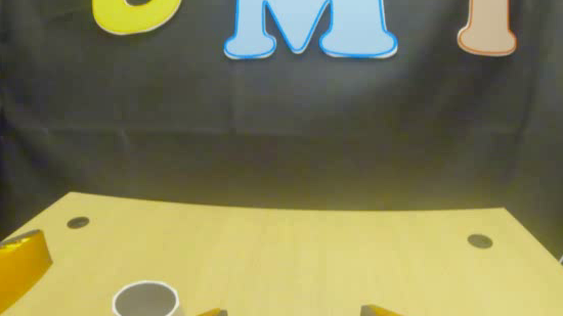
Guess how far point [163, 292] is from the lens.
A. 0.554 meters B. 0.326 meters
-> B. 0.326 meters
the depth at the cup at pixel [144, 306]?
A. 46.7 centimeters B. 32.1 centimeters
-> B. 32.1 centimeters
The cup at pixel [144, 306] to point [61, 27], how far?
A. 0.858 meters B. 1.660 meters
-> A. 0.858 meters
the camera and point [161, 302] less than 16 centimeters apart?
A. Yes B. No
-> B. No
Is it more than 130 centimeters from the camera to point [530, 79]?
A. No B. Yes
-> A. No
